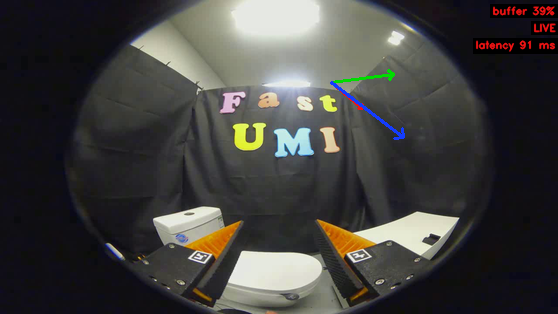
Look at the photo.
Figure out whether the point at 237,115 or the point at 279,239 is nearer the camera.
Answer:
The point at 279,239.
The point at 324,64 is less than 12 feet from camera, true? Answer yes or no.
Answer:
Yes.
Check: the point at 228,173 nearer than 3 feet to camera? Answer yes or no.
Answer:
No.
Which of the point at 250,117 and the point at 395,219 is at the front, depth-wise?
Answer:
The point at 395,219.
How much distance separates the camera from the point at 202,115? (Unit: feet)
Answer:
4 feet.
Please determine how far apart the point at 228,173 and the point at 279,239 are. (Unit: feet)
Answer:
3 feet.
